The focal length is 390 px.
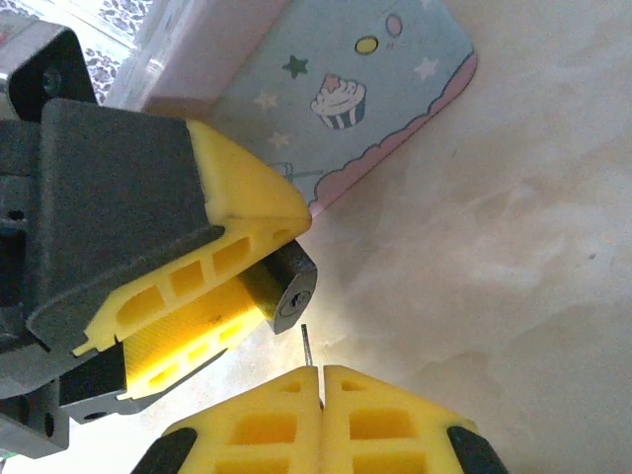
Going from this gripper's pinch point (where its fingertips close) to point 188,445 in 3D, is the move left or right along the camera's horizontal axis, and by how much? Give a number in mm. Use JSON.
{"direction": "left", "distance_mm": 20}

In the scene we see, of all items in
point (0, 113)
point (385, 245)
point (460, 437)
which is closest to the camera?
point (460, 437)

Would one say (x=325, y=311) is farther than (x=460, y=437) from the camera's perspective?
Yes

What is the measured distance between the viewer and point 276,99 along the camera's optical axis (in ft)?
0.367

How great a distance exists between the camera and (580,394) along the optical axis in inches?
2.90

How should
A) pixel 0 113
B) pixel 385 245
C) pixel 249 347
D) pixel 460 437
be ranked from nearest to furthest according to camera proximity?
pixel 460 437, pixel 0 113, pixel 385 245, pixel 249 347

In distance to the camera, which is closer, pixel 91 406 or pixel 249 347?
pixel 91 406

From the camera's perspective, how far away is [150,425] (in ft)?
0.712

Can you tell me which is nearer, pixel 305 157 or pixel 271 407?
pixel 271 407

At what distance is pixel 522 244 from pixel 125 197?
0.088 meters

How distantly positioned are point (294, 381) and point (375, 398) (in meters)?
0.018

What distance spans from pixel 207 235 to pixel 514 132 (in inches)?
3.27

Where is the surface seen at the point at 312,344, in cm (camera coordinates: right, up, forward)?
(-0.1, -3.6, 13.6)

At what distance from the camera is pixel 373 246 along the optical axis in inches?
5.06

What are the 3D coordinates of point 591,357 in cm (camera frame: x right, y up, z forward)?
(5.3, -2.3, 7.4)

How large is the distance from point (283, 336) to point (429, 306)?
2.56 inches

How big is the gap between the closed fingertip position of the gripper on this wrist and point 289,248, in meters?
0.036

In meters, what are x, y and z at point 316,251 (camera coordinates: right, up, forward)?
(0.000, -0.004, 0.151)

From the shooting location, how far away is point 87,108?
8.2 cm

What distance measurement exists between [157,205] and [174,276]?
16 mm

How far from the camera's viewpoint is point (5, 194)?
0.072m

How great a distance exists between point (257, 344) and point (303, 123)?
0.092m

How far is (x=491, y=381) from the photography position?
0.285ft

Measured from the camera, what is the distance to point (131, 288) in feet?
0.241

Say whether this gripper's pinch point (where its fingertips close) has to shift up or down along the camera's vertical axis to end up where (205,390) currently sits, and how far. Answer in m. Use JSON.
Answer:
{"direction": "down", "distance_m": 0.035}

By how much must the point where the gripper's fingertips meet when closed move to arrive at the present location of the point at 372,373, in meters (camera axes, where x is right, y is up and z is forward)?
(0.016, -0.003, 0.019)

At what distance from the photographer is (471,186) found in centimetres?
10.7
